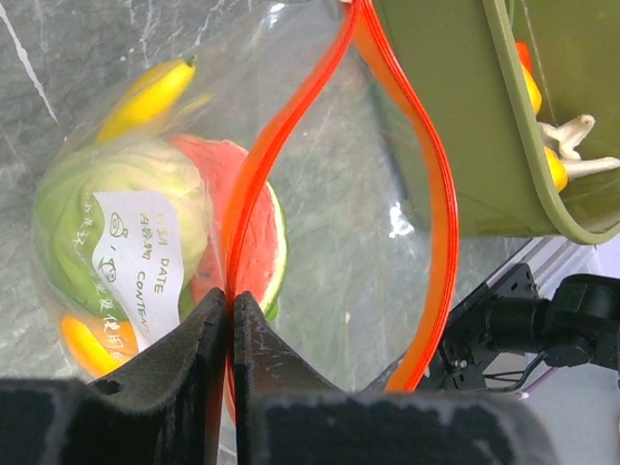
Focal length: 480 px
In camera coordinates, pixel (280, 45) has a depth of 454 millimeters.
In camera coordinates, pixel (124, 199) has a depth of 210 millimeters.
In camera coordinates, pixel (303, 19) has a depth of 475 millimeters.
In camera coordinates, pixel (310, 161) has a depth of 466 millimeters.
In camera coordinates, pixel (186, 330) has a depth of 102 millimeters.
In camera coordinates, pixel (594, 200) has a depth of 569 millimeters.
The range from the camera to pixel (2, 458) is 29 millimeters.
